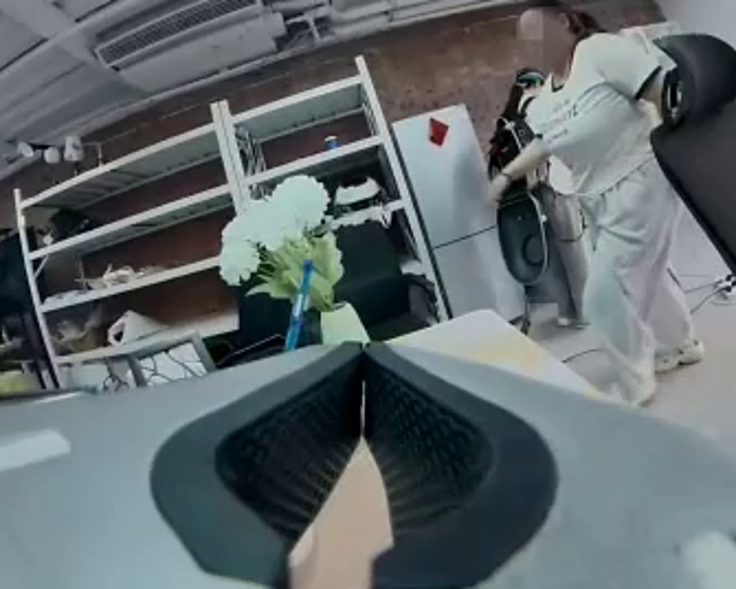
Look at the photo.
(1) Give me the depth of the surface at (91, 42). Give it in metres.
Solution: The depth is 1.486 metres.
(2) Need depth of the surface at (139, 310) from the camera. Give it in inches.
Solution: Estimated at 99.7 inches.
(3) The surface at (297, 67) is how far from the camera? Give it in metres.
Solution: Around 2.243 metres.
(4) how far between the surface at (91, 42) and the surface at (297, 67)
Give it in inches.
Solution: About 65.3 inches.
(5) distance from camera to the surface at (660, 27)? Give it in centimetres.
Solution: 192.9 centimetres from the camera.
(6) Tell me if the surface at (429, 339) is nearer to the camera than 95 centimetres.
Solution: Yes.
